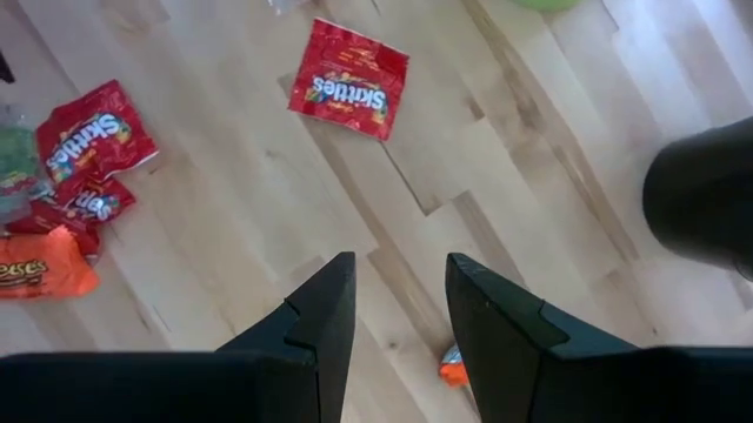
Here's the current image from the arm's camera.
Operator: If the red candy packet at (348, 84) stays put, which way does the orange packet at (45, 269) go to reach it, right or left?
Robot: right
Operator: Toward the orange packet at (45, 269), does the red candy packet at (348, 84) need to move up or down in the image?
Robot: down
